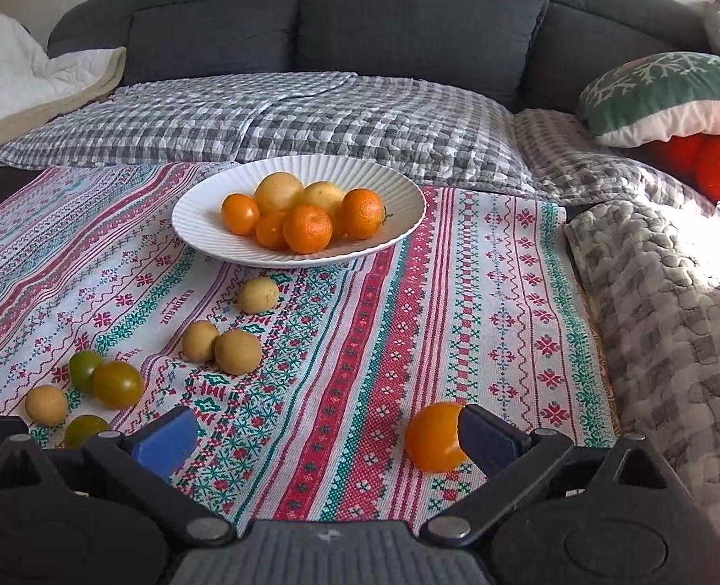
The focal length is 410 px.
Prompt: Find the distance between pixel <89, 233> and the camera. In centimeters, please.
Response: 34.9 centimeters from the camera.

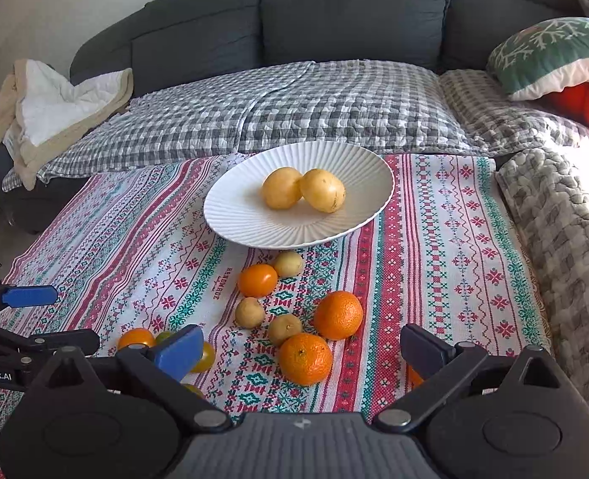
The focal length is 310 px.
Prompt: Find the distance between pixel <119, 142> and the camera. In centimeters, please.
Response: 60.6 centimeters from the camera.

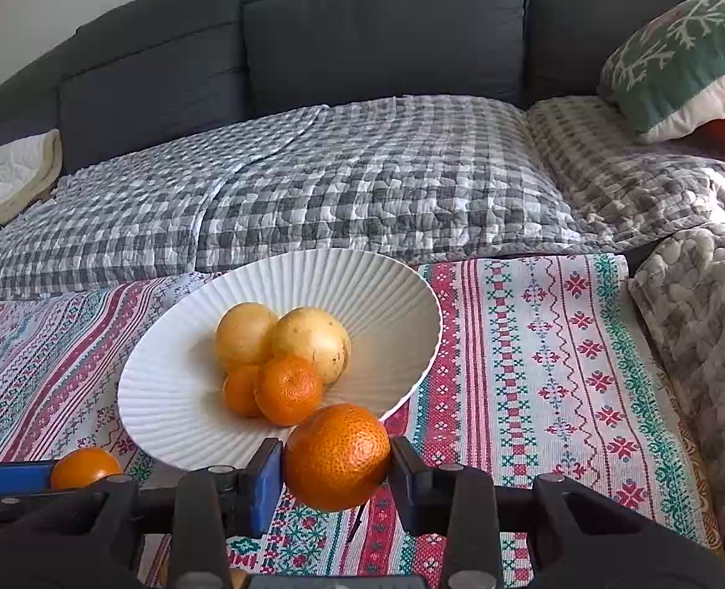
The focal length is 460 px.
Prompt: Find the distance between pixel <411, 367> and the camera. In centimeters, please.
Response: 24.5 centimeters from the camera.

